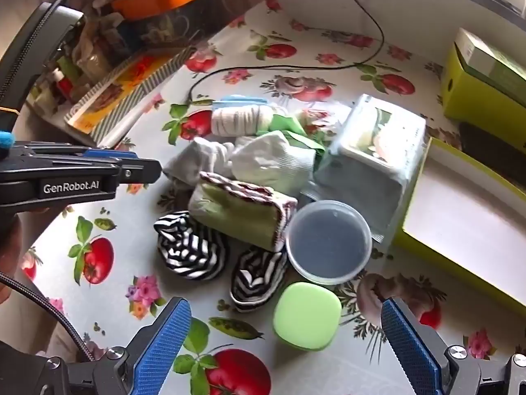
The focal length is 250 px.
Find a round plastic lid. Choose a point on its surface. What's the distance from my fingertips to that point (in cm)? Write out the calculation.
Where the fingertips would meet: at (286, 298), depth ≈ 12.9 cm
Round plastic lid: at (326, 236), depth ≈ 20.5 cm
Ahead = object depth - fingertip depth = 20.5 - 12.9 = 7.6 cm
Right of the fingertips ≈ 3.4 cm
Down from the fingertips ≈ -3.1 cm
Straight-line distance = √(ahead² + right² + down²) = √(7.6² + 3.4² + (-3.1)²) = 8.9 cm
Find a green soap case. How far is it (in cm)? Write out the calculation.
Location: (308, 312)
Opposite edges: (276, 304), (337, 328)
Apparent size = √((337 - 276)² + (328 - 304)²) = 66 px
Actual size ≈ 4.9 cm
Distance from the camera = focal length × actual size / apparent size = 250 × 4.9 / 66 = 18.6 cm
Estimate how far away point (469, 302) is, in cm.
21.9
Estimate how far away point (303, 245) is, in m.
0.20
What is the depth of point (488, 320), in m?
0.21
